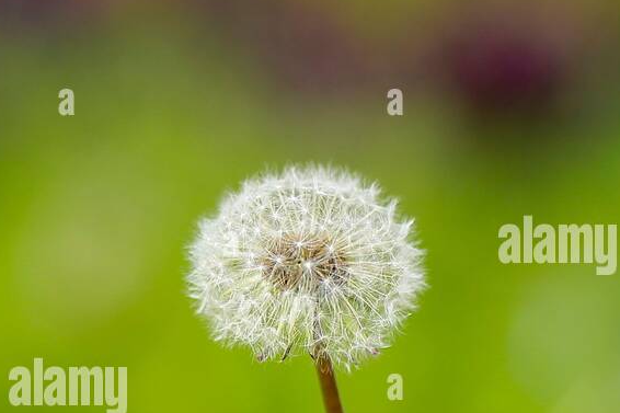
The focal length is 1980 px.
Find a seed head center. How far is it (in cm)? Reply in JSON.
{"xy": [301, 262], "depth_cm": 38.9}
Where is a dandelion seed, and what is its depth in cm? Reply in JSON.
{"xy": [306, 266], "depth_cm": 38.8}
